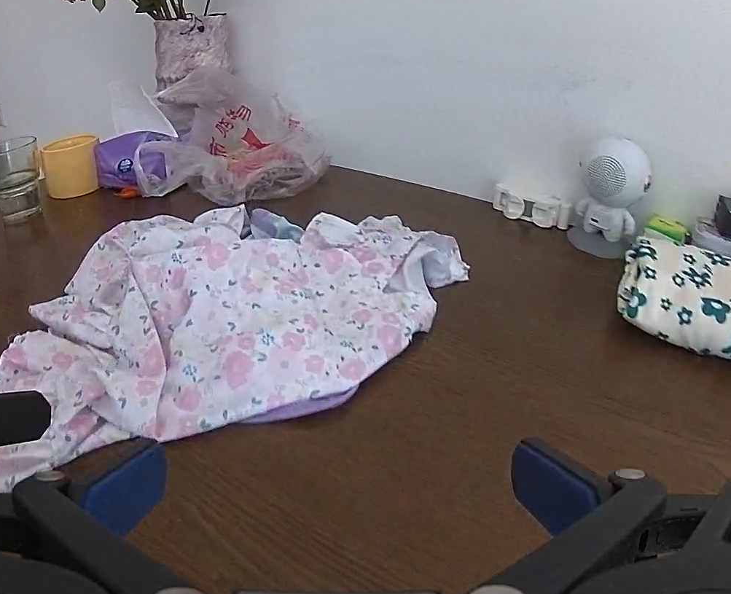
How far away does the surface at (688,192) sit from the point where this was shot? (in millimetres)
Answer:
That's 547 mm.
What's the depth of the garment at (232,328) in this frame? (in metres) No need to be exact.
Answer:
0.40 m, roughly.
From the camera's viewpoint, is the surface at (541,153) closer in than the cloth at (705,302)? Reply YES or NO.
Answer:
NO
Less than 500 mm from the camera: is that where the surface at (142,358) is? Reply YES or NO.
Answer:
YES
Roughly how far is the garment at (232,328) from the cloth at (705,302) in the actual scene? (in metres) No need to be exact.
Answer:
Roughly 0.39 m in a straight line.
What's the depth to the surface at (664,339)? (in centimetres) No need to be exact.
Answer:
The camera is 42 cm from the surface at (664,339).
